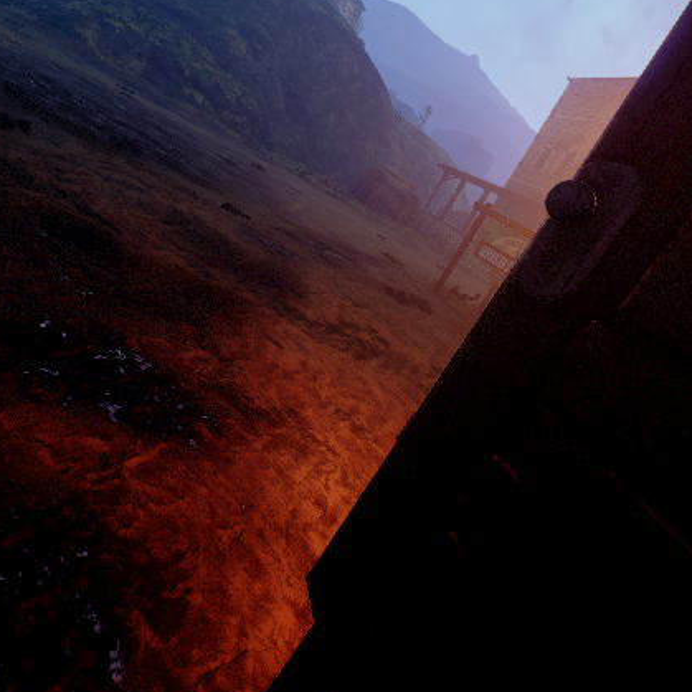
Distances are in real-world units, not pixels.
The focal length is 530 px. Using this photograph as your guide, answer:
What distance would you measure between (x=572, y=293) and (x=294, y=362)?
418 cm

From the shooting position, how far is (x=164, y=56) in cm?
2130

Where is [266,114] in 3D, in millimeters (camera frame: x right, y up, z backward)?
(-4022, 11637, -25874)

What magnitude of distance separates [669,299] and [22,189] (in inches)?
238

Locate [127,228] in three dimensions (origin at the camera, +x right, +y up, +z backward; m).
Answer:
(-2.49, 1.34, -5.86)

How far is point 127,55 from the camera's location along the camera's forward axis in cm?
2029

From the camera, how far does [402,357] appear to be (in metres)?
6.67

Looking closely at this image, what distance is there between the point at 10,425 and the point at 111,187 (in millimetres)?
5187

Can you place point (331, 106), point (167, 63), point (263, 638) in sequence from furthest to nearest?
1. point (331, 106)
2. point (167, 63)
3. point (263, 638)

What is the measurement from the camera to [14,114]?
24.6 ft

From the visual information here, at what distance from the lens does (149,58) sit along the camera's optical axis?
20.9 m

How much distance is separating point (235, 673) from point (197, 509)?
84cm

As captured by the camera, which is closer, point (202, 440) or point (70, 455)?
point (70, 455)

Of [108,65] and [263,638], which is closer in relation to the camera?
[263,638]

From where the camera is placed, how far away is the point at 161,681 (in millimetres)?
1980

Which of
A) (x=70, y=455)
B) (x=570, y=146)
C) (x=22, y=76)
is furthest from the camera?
(x=570, y=146)

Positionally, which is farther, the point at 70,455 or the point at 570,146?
the point at 570,146

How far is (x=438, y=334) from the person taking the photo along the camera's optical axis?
8.87m

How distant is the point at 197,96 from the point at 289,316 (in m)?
18.9

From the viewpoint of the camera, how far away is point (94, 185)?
6.56 m

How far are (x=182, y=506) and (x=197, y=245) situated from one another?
4.53m

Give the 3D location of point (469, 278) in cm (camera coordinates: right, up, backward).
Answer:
(458, 255, -1981)

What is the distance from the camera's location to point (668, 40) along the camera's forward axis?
3.20 ft
